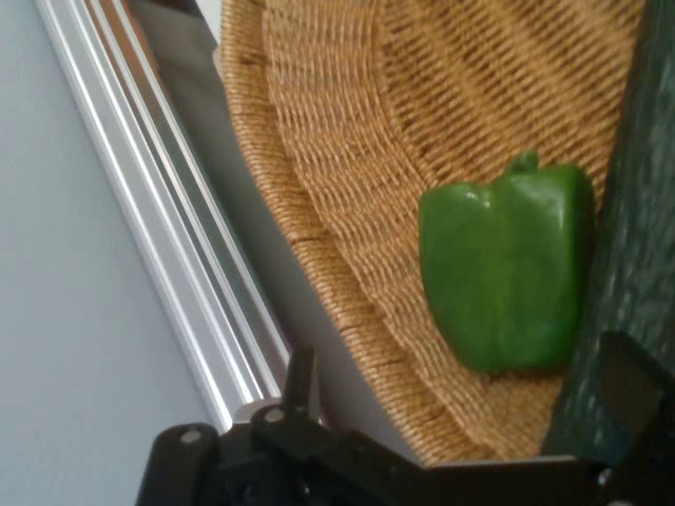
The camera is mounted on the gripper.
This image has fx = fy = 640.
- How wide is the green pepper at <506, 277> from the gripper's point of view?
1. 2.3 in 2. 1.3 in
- 1
